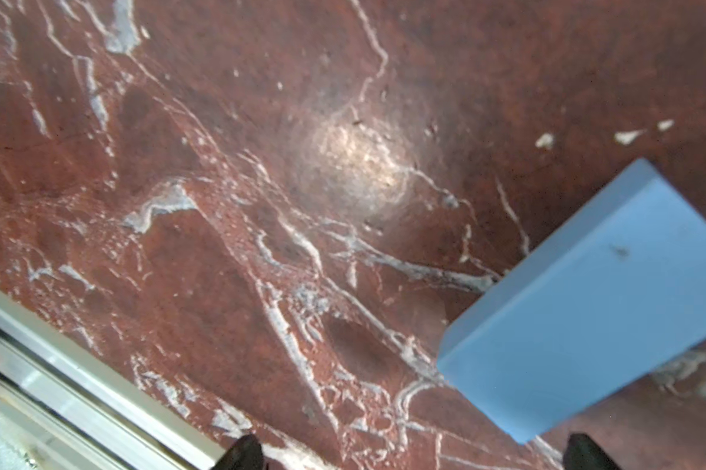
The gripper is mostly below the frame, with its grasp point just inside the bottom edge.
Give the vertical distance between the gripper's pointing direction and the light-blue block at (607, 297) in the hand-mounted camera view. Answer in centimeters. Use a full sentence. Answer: To bring the jaws onto the light-blue block at (607, 297) vertically in the wrist view, the gripper should travel 4.3 centimeters up.
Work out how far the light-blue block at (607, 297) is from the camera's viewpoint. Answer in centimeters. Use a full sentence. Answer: The image puts the light-blue block at (607, 297) at a depth of 7.6 centimeters.
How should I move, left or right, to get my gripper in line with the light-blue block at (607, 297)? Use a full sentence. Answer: Compared with the jaws, the light-blue block at (607, 297) is off to the right.
